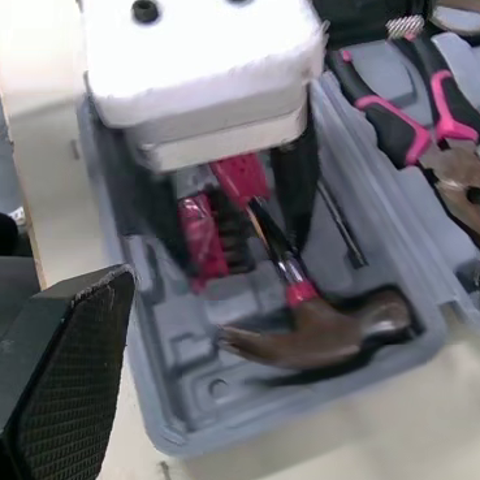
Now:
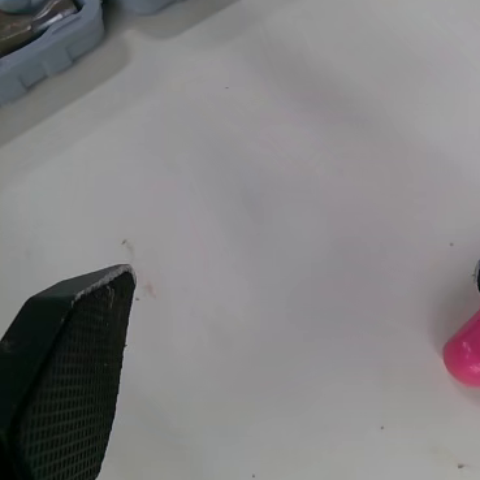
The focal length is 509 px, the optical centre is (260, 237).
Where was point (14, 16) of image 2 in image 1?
[338, 312]
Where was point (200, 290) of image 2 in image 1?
out of view
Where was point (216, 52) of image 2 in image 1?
out of view
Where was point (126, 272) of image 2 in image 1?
on the gripper
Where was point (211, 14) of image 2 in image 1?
out of view
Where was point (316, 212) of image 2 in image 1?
out of view
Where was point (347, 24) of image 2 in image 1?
out of view
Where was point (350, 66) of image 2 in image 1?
out of view
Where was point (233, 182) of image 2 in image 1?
out of view
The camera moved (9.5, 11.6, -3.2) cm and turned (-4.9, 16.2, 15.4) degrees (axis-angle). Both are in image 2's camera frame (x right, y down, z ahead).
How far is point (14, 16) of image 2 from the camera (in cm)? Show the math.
Match in image 1: (338, 312)
Lens distortion: small
Corrected for the turn = (338, 312) rotated by (4.9, -16.2, -15.4) degrees = (206, 264)
Disparity in y = 264 - 16 = 248 px
Pixels from centre = 264 - 237 = 27 px
Depth = (focal length * move down - pixels from centre * move ahead) / disparity = (509 * 11.6 - 27 * (-3.2)) / 248 = (5904.4 - (-86.4)) / 248 = 5990.8 / 248 = 24.2 cm
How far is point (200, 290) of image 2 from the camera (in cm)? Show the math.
Match in image 1: out of view, so can't triangulate
Depth: about 20.2 cm
